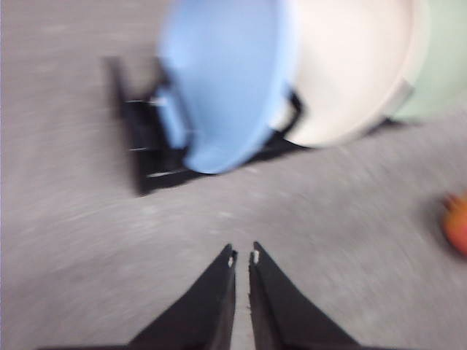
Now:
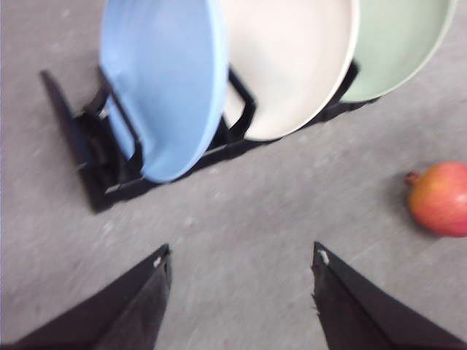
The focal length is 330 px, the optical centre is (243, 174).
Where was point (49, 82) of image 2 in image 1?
[113, 68]
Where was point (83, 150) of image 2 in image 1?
[139, 133]
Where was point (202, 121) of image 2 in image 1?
[256, 118]
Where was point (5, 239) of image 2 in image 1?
[53, 209]
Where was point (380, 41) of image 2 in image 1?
[432, 62]
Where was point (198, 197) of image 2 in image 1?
[235, 193]
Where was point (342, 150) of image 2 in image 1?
[381, 165]
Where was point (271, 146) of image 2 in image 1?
[312, 154]
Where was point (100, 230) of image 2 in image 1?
[141, 212]
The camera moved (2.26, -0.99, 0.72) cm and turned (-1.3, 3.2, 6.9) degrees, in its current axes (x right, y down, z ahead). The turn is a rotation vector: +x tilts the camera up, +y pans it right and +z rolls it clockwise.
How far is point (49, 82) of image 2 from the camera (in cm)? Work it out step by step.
Match in image 1: (113, 68)
Lens distortion: small
Corrected for the turn = (113, 68) rotated by (1.3, -3.2, -6.9) degrees = (77, 75)
Disparity in x = 77 - 49 = 28 px
Pixels from centre = 77 - 243 = -166 px
Depth = (focal length * move right - pixels from centre * move ahead) / disparity = (330 * 2.26 - (-166) * 0.72) / 28 = (745.8 - (-119.52)) / 28 = 865.32 / 28 = 30.9 cm
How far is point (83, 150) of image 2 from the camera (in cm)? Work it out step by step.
Match in image 1: (139, 133)
Lens distortion: small
Corrected for the turn = (139, 133) rotated by (1.3, -3.2, -6.9) degrees = (113, 139)
Disparity in x = 113 - 83 = 30 px
Pixels from centre = 113 - 243 = -130 px
Depth = (focal length * move right - pixels from centre * move ahead) / disparity = (330 * 2.26 - (-130) * 0.72) / 30 = (745.8 - (-93.6)) / 30 = 839.4 / 30 = 28.0 cm
